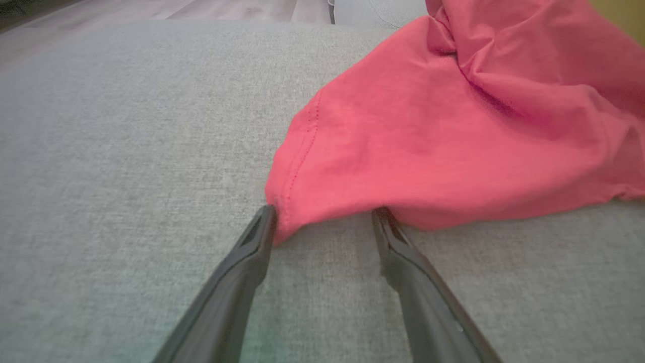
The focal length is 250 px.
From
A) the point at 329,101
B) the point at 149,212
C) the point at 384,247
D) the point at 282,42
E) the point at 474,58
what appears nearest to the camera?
the point at 384,247

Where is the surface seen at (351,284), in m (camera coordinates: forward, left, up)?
(0.097, -0.011, -0.036)

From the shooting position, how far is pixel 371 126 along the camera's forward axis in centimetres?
13.3

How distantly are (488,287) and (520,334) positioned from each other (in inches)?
0.75

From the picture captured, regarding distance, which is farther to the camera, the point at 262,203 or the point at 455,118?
the point at 455,118

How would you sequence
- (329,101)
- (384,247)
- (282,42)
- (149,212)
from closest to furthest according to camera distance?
(384,247) < (149,212) < (329,101) < (282,42)

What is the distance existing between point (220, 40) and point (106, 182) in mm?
187

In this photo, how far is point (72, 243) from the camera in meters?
0.099

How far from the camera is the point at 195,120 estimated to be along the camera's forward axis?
0.148 m

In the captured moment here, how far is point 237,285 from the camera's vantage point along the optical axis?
6.9cm

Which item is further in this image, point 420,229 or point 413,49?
point 413,49

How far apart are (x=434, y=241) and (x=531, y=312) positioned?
0.045 m

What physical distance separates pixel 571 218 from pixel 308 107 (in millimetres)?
149

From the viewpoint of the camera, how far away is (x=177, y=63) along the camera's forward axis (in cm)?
19.8

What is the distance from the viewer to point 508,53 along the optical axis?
0.632ft

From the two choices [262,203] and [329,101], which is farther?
[329,101]

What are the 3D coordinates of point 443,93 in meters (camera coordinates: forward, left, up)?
(0.161, -0.080, 0.066)

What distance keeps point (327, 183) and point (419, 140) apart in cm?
6.4

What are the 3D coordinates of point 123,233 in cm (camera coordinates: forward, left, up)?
(10.2, 8.4, -1.7)

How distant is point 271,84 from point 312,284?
0.473ft

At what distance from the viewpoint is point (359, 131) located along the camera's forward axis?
0.129 metres

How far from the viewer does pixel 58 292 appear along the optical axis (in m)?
0.087

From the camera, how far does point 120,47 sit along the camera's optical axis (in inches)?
8.88
